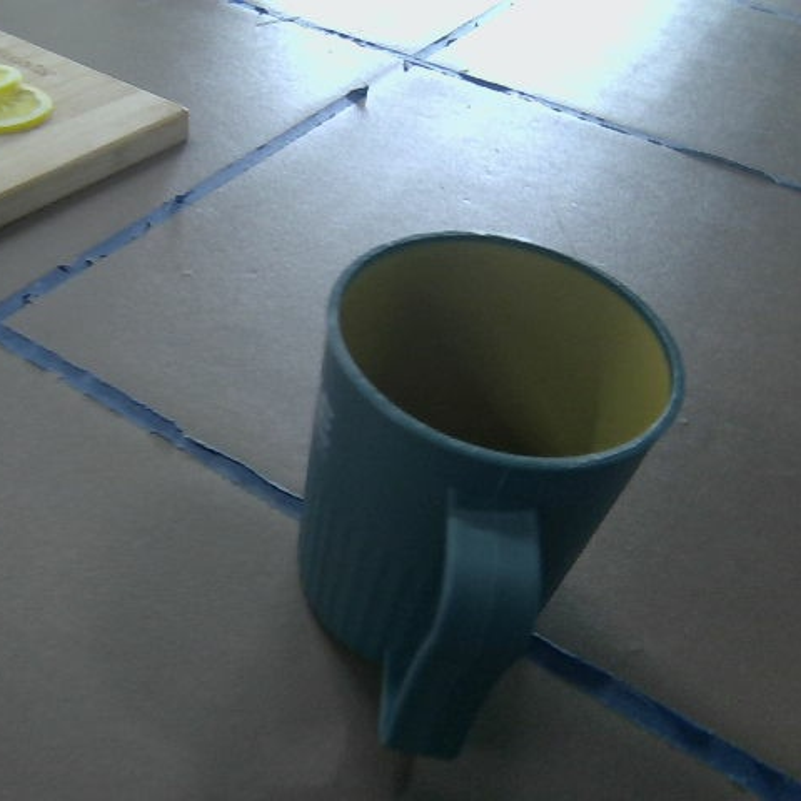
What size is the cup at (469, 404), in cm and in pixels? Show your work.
Actual size: about 12.1 cm
Opposite edges: (327, 629), (564, 256)
Size in the image = sqrt((564 - 327)^2 + (629 - 256)^2) = 442 px
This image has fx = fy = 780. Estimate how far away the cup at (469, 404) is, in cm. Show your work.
Depth = focal length * actual size / size in the image = 780 * 12.1 / 442 = 21.4 cm
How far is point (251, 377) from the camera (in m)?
0.300
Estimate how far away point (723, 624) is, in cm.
24.0
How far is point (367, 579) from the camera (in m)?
0.195
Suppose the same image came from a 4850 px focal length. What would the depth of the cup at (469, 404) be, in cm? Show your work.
Depth = focal length * actual size / size in the image = 4850 * 12.1 / 442 = 132.8 cm
